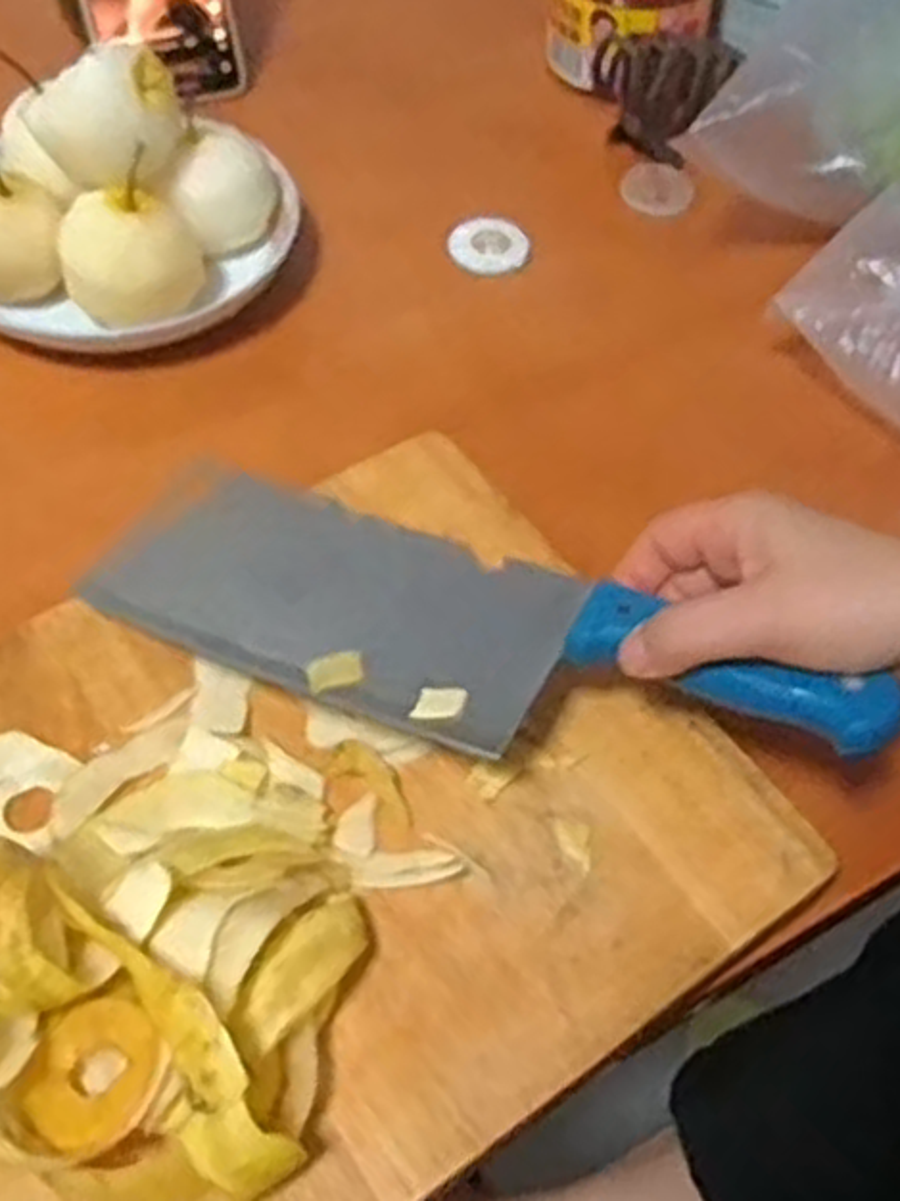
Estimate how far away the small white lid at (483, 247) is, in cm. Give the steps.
Edges: (446, 247), (530, 247)
Physical span: about 4.4 cm
Span in the image = 530 - 446 = 84 px
Focal length: about 1190 px
Distance = focal length * physical span / span in the image = 1190 * 4.4 / 84 = 62.3 cm
